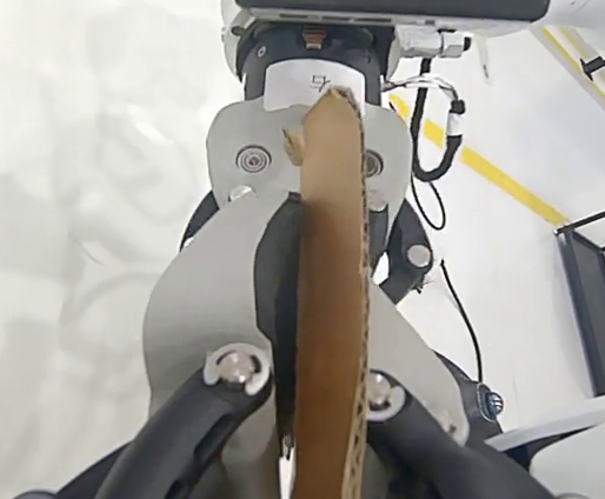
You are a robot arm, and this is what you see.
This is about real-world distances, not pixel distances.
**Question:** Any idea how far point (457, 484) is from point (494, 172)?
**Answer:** 231.5 centimeters

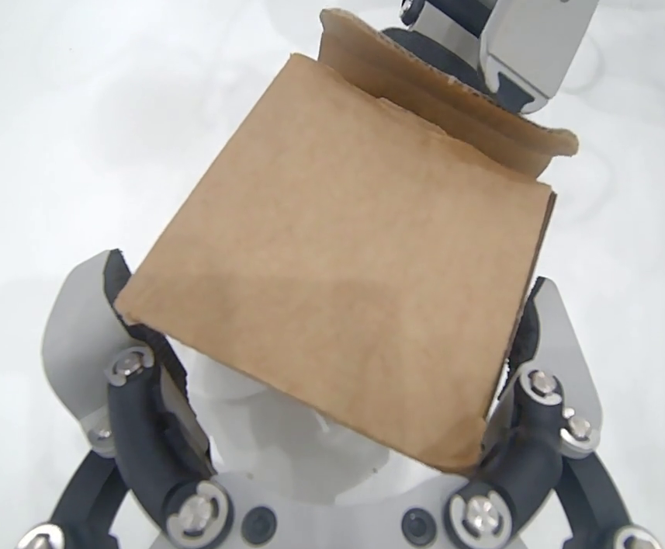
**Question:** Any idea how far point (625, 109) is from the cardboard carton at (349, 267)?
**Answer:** 26.2 centimeters

